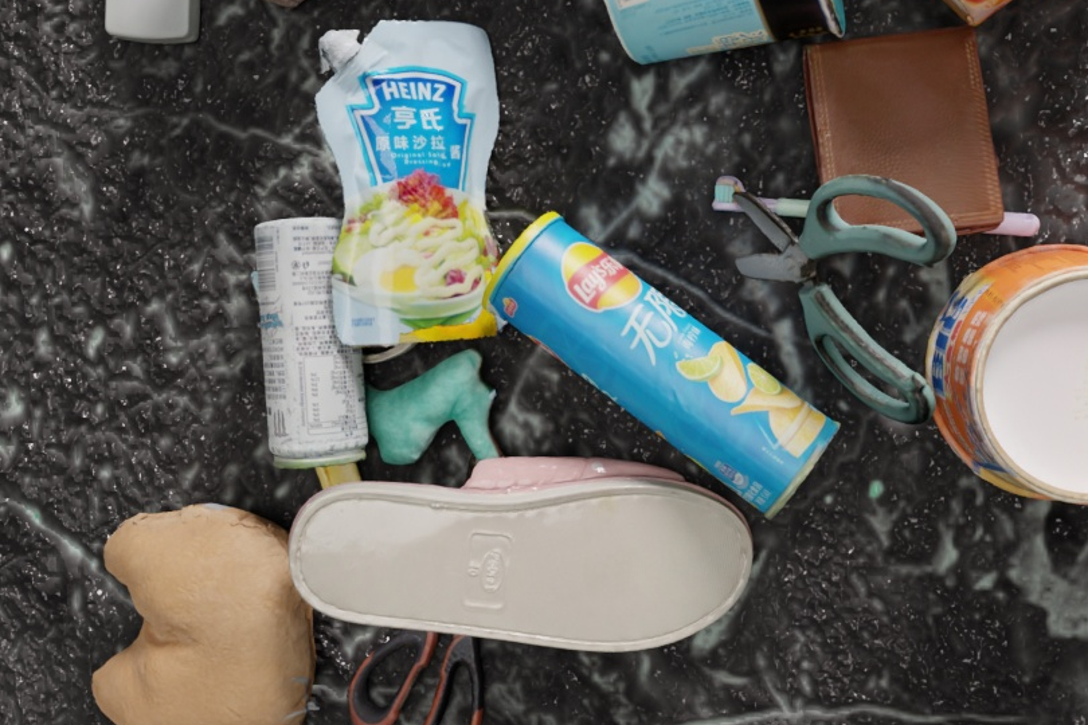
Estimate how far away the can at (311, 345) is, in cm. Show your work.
Edge pixels: (296, 217), (322, 468)
Physical size across the line of sight ≈ 15.1 cm
Apparent size = √((322 − 296)² + (468 − 217)²) = 252 px
Focal length ≈ 1230 px
Depth = focal length × physical size ÷ apparent size = 1230 × 15.1 ÷ 252 = 73.7 cm
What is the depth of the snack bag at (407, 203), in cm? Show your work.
Edge pixels: (407, 20), (407, 341)
Physical size across the line of sight ≈ 19.1 cm
Apparent size = 341 − 20 = 321 px
Depth = focal length × physical size ÷ apparent size = 1230 × 19.1 ÷ 321 = 73.2 cm
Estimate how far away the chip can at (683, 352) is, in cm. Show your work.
Edge pixels: (505, 253), (807, 476)
Physical size across the line of sight ≈ 21.9 cm
Apparent size = √((807 − 505)² + (476 − 253)²) = 375 px
Depth = focal length × physical size ÷ apparent size = 1230 × 21.9 ÷ 375 = 71.8 cm
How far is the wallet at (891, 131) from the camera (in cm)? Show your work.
Edge pixels: (890, 34), (917, 232)
Physical size across the line of sight ≈ 11.3 cm
Apparent size = √((917 − 890)² + (232 − 34)²) = 200 px
Depth = focal length × physical size ÷ apparent size = 1230 × 11.3 ÷ 200 = 69.5 cm
